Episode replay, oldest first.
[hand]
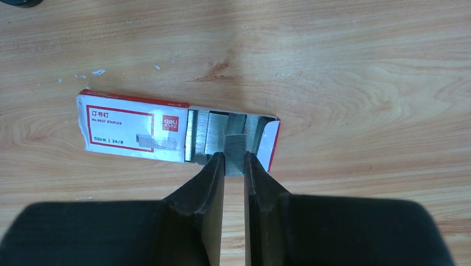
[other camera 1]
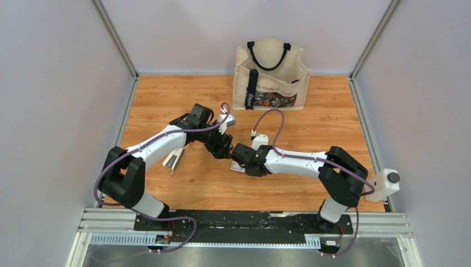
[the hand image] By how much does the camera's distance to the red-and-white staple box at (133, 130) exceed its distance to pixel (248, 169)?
1.4 inches
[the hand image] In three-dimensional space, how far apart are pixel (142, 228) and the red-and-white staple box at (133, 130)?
5.1 inches
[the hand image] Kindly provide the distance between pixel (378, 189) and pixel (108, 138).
7.6 inches
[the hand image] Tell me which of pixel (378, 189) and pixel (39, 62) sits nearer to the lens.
pixel (39, 62)
